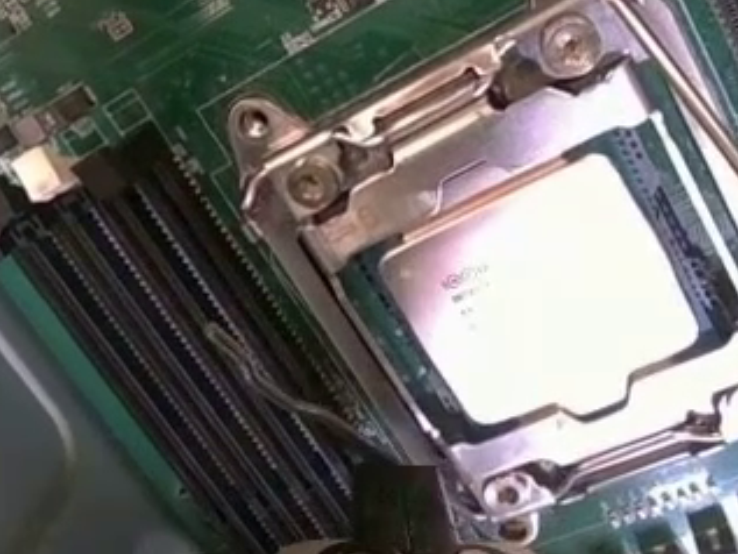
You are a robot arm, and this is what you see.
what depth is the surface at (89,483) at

roughly 17.8 centimetres

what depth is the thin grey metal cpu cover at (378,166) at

roughly 14.9 centimetres

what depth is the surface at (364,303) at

roughly 16.1 centimetres

